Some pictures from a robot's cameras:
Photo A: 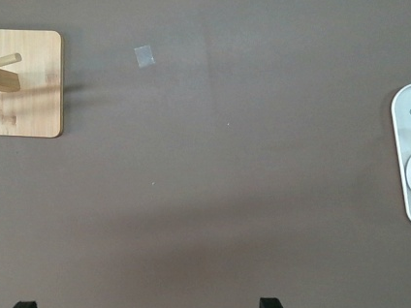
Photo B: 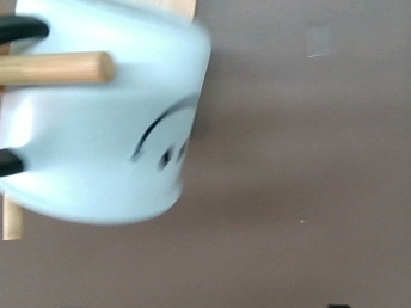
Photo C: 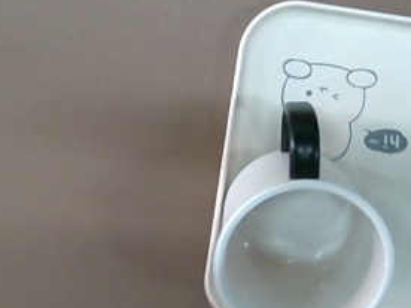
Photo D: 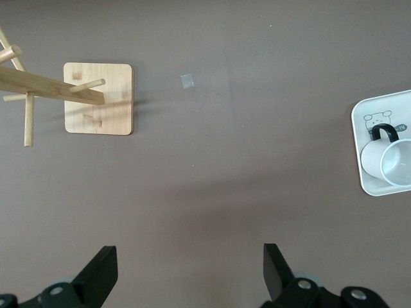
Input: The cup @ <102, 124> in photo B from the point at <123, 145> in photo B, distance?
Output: Roughly 1.2 centimeters
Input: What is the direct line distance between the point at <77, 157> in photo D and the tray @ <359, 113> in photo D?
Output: Roughly 66.0 centimeters
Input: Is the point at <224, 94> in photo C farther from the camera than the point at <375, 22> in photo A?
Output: No
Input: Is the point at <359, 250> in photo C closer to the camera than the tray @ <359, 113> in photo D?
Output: Yes
